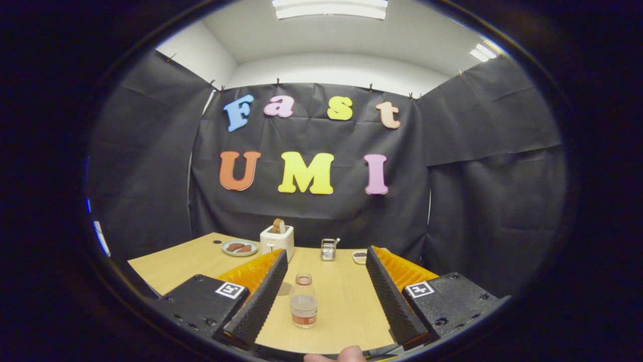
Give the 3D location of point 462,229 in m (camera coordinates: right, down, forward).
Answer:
(0.770, 0.269, 0.658)

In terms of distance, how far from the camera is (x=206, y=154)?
106.2 cm

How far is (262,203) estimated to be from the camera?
3.317 ft

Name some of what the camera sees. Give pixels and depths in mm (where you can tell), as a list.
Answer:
- bottle (304, 301)
- table (346, 307): 365 mm
- coaster (285, 289): 445 mm
- plate (239, 248): 747 mm
- white toaster (276, 241): 634 mm
- small metal rack (329, 249): 756 mm

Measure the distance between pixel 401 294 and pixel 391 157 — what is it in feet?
3.52

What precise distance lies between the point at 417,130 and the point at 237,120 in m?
1.44

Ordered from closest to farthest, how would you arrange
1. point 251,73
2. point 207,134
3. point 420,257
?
point 420,257 → point 207,134 → point 251,73

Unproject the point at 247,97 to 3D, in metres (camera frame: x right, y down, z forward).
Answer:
(-0.707, -0.922, 1.148)

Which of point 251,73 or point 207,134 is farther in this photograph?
point 251,73

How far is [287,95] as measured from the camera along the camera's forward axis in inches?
44.75

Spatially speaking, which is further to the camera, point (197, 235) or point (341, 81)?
point (341, 81)

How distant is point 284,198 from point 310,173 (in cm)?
24.6

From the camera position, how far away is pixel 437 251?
2.666 ft

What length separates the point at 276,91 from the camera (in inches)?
45.18

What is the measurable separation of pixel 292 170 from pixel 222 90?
137.1cm

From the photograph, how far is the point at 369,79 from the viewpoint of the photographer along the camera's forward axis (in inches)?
48.73

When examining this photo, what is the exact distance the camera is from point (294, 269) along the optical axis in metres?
0.61

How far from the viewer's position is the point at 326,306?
0.37 metres
